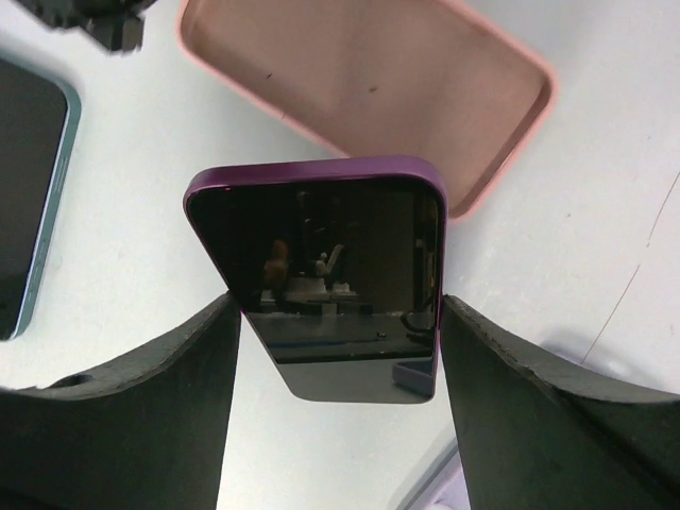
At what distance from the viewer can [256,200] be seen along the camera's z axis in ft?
0.341

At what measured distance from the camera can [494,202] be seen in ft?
0.606

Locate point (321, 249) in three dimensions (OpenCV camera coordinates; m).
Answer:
(-0.007, -0.003, 0.120)

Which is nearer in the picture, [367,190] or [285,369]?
[367,190]

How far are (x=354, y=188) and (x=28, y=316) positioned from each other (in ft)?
0.742

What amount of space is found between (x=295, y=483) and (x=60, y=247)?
0.185 metres

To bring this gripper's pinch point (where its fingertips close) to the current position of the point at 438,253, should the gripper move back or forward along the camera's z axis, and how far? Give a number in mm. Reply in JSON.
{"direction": "back", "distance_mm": 30}

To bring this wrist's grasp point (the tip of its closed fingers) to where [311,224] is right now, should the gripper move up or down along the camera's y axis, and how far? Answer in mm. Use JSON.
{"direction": "up", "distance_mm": 26}

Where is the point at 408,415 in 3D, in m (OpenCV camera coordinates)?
(0.033, 0.083, 0.217)

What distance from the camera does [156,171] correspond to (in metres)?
0.202

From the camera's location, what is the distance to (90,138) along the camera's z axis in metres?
0.202

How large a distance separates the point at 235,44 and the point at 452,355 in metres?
0.158

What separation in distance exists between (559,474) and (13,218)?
0.839ft

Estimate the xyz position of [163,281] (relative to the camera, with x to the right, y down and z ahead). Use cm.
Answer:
(-9.5, 1.2, 21.6)

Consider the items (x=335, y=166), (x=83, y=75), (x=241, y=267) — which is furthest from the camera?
(x=83, y=75)

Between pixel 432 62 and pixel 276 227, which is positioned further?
pixel 432 62

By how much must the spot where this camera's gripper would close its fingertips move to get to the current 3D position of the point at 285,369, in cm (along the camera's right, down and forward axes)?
(-2.3, 2.8, 2.0)

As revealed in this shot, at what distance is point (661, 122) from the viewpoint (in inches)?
6.62

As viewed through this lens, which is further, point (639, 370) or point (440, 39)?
point (639, 370)

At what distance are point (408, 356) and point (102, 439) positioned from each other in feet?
0.366

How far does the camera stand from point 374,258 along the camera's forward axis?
0.399 feet

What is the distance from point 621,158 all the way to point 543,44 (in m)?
0.058

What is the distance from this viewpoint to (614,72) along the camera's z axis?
6.53 inches

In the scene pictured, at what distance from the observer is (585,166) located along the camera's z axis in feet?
0.577

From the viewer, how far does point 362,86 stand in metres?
0.180

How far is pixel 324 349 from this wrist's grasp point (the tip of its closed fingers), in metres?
0.020

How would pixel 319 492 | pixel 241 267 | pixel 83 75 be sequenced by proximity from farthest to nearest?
pixel 319 492
pixel 83 75
pixel 241 267
